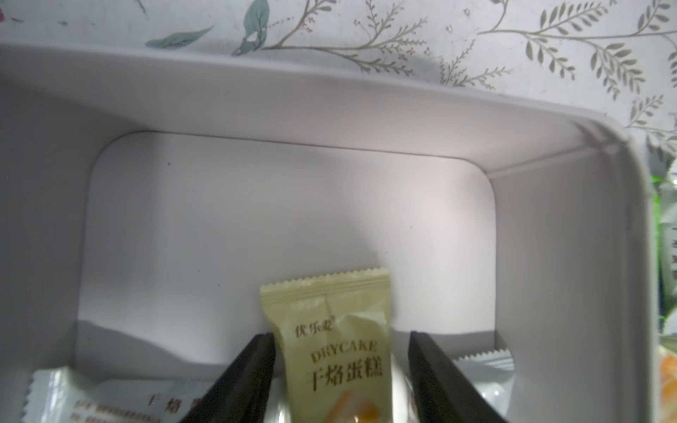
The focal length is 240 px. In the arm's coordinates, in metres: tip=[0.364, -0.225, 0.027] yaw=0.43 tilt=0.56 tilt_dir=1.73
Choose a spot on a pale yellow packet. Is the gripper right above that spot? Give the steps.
Pale yellow packet: at (328, 314)
Where the gripper would land: (337, 345)
Error right in the picture ≈ -0.004 m
Error up in the picture ≈ 0.012 m
Picture right, in the arm's axes = (cos(yaw), sin(yaw)) = (cos(0.43), sin(0.43)) = (0.909, 0.417)
Picture up, in the arm's axes = (-sin(yaw), cos(yaw)) = (-0.417, 0.909)
Move = error right × picture right + error up × picture up = -0.004 × (0.909, 0.417) + 0.012 × (-0.417, 0.909) = (-0.009, 0.009) m
Target = tip + move = (0.364, -0.225) + (-0.009, 0.009) = (0.355, -0.216) m
Distance to move = √((-0.009)² + 0.009²) = 0.013 m
Lined up (within 0.02 m)? 0.013 < 0.02, so yes
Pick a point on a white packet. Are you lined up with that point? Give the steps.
White packet: at (487, 369)
Where the gripper would land: (337, 345)
Error right in the picture ≈ 0.068 m
Error up in the picture ≈ -0.015 m
Picture right, in the arm's axes = (cos(yaw), sin(yaw)) = (cos(0.43), sin(0.43)) = (0.909, 0.417)
Picture up, in the arm's axes = (-sin(yaw), cos(yaw)) = (-0.417, 0.909)
Move = error right × picture right + error up × picture up = 0.068 × (0.909, 0.417) + (-0.015) × (-0.417, 0.909) = (0.068, 0.015) m
Target = tip + move = (0.364, -0.225) + (0.068, 0.015) = (0.432, -0.210) m
Distance to move = √(0.068² + 0.015²) = 0.070 m
Lined up (within 0.02 m)? 0.070 ≥ 0.02, so no
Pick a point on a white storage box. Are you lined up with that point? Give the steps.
White storage box: at (266, 172)
Where the gripper would land: (337, 345)
Error right in the picture ≈ -0.030 m
Error up in the picture ≈ 0.068 m
Picture right, in the arm's axes = (cos(yaw), sin(yaw)) = (cos(0.43), sin(0.43)) = (0.909, 0.417)
Picture up, in the arm's axes = (-sin(yaw), cos(yaw)) = (-0.417, 0.909)
Move = error right × picture right + error up × picture up = -0.030 × (0.909, 0.417) + 0.068 × (-0.417, 0.909) = (-0.056, 0.049) m
Target = tip + move = (0.364, -0.225) + (-0.056, 0.049) = (0.308, -0.176) m
Distance to move = √((-0.056)² + 0.049²) = 0.074 m
Lined up (within 0.02 m)? 0.074 ≥ 0.02, so no
